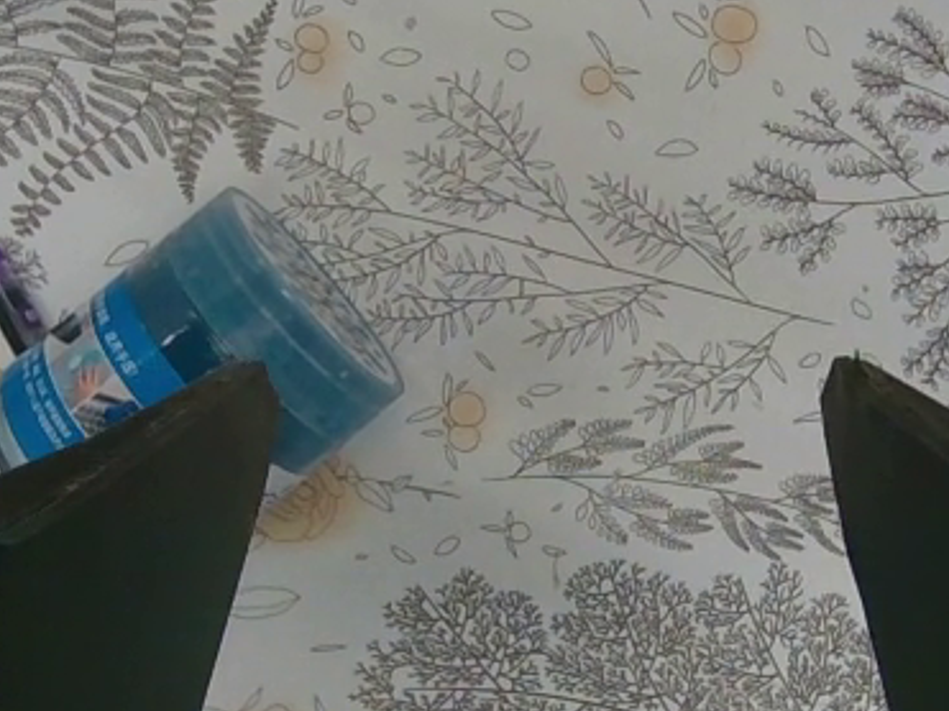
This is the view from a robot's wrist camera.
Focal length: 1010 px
Centering the tool tip on the blue jar calls for a sideways translation of 67 mm left.
The approach-axis offset between the TCP and the blue jar is 48 mm.
